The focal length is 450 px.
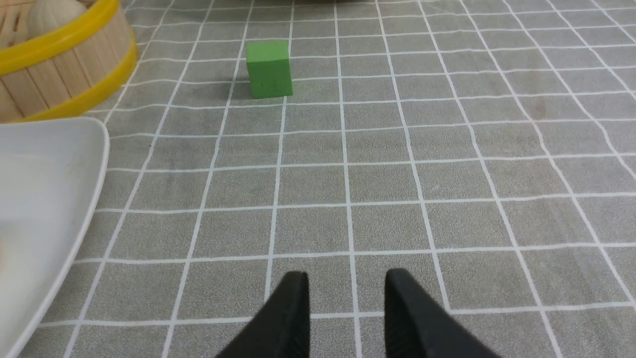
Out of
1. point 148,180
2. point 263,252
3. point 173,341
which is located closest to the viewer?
point 173,341

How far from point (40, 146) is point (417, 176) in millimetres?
271

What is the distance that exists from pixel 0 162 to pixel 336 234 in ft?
0.804

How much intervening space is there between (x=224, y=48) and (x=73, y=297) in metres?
0.297

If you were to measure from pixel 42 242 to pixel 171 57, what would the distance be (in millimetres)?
242

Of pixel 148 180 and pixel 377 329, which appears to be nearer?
pixel 377 329

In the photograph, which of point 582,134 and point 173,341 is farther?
point 582,134

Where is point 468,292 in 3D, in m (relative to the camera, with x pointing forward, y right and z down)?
(0.250, 0.078, 0.058)

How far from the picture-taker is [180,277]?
0.261m

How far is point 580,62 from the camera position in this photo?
1.386 feet

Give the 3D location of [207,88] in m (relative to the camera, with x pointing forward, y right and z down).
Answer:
(0.410, -0.109, -0.090)

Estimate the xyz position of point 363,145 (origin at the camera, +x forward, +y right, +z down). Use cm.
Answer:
(34.4, 2.8, -3.2)

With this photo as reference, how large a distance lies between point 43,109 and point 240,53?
184 millimetres

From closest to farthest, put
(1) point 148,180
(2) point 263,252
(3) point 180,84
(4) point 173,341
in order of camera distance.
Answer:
(4) point 173,341 → (2) point 263,252 → (1) point 148,180 → (3) point 180,84

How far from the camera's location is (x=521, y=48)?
44.5cm

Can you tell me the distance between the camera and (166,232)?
0.287 meters

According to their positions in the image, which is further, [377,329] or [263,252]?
[263,252]

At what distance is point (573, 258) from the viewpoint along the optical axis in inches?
10.38

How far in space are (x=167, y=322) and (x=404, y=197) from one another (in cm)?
16.5

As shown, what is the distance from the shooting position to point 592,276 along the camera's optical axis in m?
0.254

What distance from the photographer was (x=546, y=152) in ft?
1.088

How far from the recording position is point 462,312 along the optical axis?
0.791 ft

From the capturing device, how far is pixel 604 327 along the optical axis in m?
0.232
